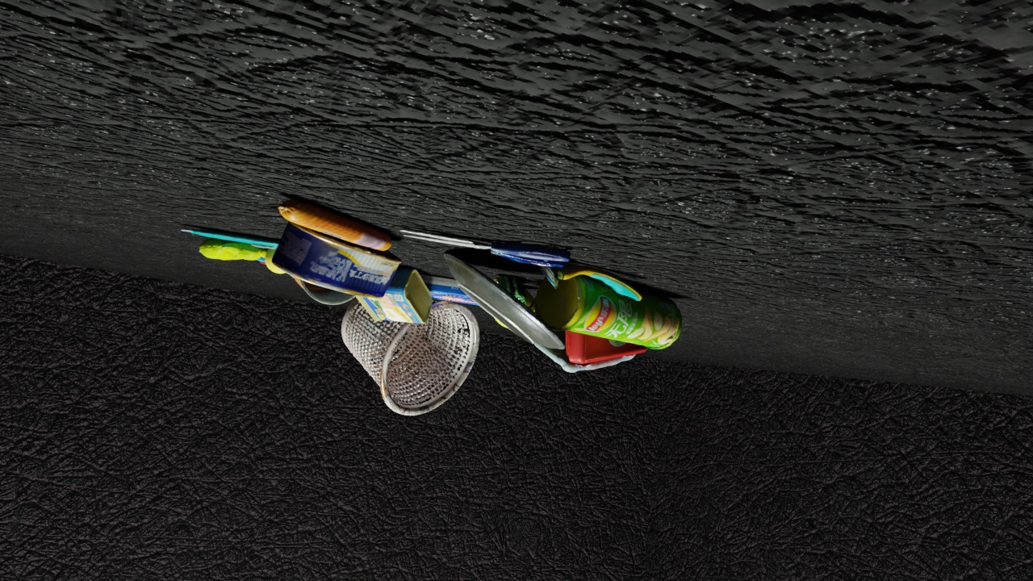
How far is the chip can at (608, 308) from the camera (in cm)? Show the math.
Edge pixels: (536, 294), (682, 325)
True size parallel to the image plane ≈ 18.5 cm
Apparent size = sqrt((682 - 536)^2 + (325 - 294)^2) = 149 px
Focal length ≈ 740 px
Depth = focal length * true size / apparent size = 740 * 18.5 / 149 = 91.9 cm
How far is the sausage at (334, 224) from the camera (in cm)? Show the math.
Edge pixels: (278, 205), (391, 243)
True size parallel to the image plane ≈ 11.3 cm
Apparent size = sqrt((391 - 278)^2 + (243 - 205)^2) = 119 px
Depth = focal length * true size / apparent size = 740 * 11.3 / 119 = 70.3 cm
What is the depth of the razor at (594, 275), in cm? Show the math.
Edge pixels: (542, 270), (636, 290)
True size parallel to the image plane ≈ 10.5 cm
Apparent size = sqrt((636 - 542)^2 + (290 - 270)^2) = 96 px
Depth = focal length * true size / apparent size = 740 * 10.5 / 96 = 80.9 cm
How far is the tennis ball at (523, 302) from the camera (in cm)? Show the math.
Edge pixels: (508, 285), (508, 328)
True size parallel to the image plane ≈ 6.5 cm
Apparent size = 328 - 285 = 43 px
Depth = focal length * true size / apparent size = 740 * 6.5 / 43 = 111.9 cm
